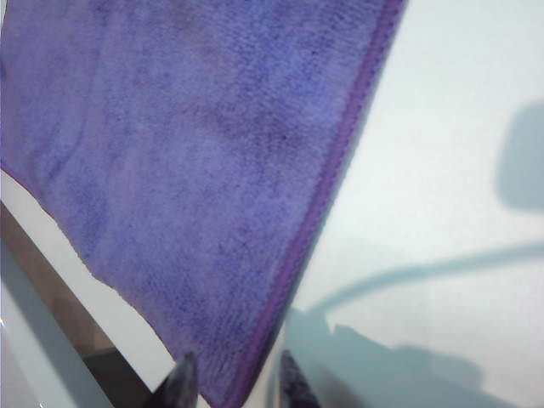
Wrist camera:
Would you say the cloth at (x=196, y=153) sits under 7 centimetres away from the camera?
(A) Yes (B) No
B
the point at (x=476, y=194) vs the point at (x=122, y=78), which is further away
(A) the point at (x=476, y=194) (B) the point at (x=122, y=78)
B
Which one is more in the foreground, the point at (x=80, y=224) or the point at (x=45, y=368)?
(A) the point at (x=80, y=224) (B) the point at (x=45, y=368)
A
